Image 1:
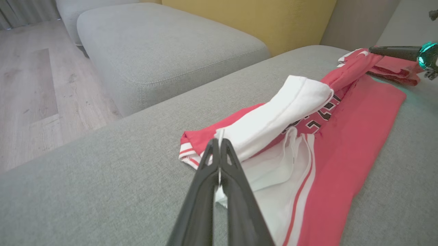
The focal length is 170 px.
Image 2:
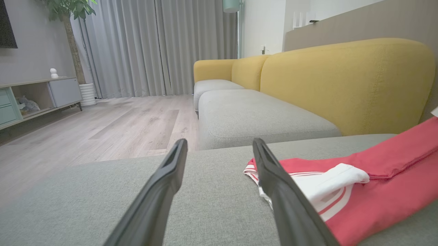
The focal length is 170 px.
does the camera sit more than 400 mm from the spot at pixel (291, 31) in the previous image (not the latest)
Yes
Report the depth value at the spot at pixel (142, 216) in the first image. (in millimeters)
Approx. 161 mm
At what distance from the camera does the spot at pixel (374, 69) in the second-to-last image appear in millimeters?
Approx. 370 mm
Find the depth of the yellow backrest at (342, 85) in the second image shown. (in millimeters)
Approx. 696 mm
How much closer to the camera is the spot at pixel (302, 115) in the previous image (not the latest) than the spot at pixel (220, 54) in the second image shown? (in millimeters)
3275 mm
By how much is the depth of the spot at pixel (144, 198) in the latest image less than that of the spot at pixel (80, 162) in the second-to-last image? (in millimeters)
148 mm
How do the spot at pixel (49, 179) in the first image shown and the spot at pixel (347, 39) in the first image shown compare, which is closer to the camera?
The spot at pixel (49, 179) in the first image shown
